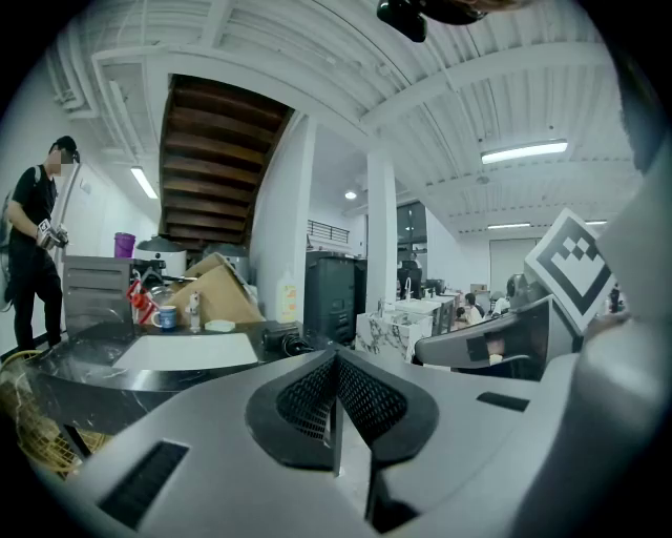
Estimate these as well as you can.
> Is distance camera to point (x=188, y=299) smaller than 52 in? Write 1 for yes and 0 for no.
1
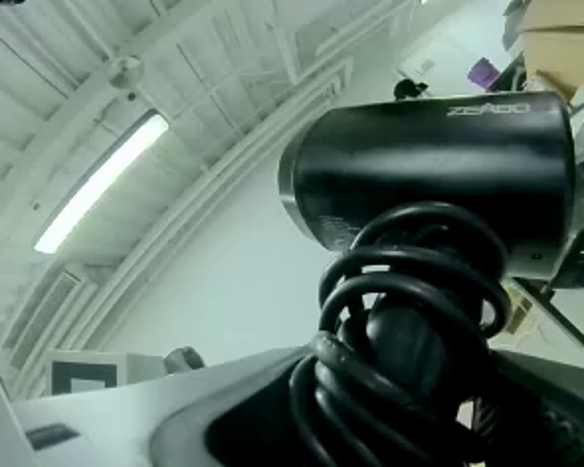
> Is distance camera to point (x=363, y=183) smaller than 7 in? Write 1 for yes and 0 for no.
1
